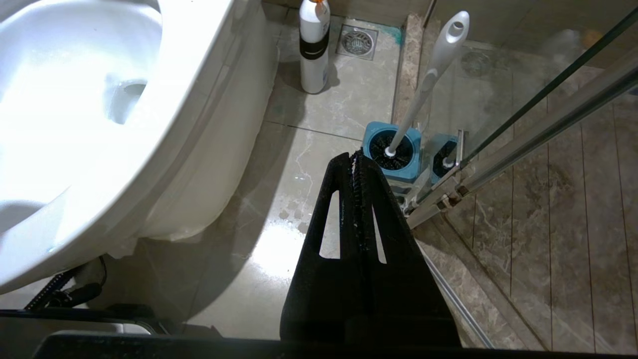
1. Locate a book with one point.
No book in this image
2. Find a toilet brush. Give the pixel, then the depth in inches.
(429, 74), 14.5 inches
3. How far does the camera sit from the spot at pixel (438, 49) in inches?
13.6
